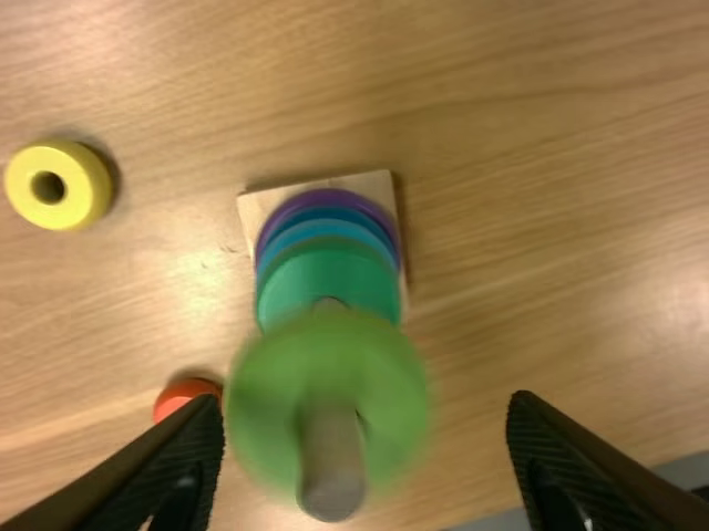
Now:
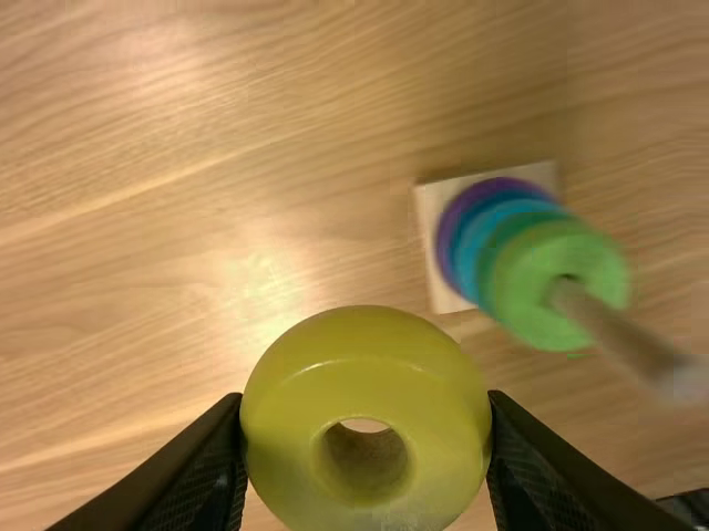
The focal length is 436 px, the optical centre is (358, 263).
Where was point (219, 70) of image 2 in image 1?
out of view
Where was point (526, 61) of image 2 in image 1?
[360, 57]
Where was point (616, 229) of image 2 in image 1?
[463, 244]
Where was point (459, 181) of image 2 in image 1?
[284, 191]
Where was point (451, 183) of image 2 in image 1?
[275, 193]
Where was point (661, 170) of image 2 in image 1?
[508, 183]
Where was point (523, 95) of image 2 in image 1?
[358, 95]
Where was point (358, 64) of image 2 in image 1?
[166, 50]
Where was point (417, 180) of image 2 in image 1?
[243, 186]
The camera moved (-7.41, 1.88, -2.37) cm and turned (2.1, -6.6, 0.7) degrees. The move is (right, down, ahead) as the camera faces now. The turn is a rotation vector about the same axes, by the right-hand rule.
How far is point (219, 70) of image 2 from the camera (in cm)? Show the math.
Same point in image 1: out of view, so can't triangulate
Estimated depth ≈ 26.2 cm
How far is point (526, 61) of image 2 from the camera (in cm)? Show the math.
Same point in image 1: (360, 57)
Lens distortion: small
Corrected for the turn = (360, 57) rotated by (-2.1, 6.6, -0.7) degrees = (408, 75)
Disparity in x = 408 - 526 = -118 px
Pixels from centre = 408 - 358 = 50 px
Depth = (focal length × move right - pixels from centre × move ahead) / disparity = (436 × (-7.41) - 50 × (-2.37)) / (-118) = (-3230.76 - (-118.5)) / (-118) = -3112.26 / (-118) = 26.4 cm
